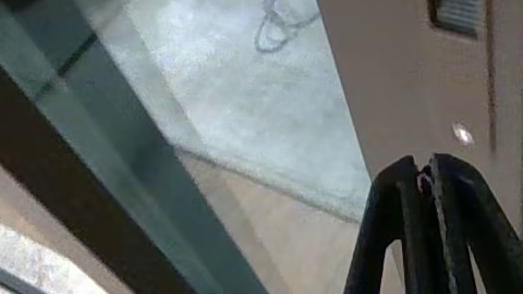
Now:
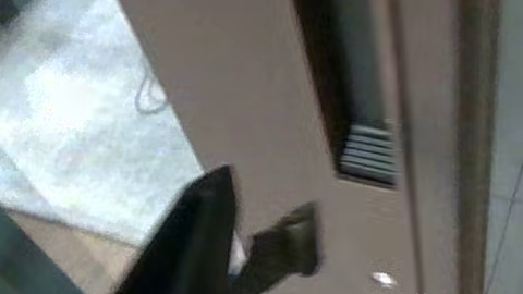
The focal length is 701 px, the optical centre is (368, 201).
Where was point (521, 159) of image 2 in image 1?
out of view
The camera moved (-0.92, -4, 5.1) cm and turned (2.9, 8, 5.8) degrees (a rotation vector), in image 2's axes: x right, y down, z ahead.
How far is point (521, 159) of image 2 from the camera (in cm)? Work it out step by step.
Match in image 1: out of view, so can't triangulate
Depth ≈ 153.0 cm
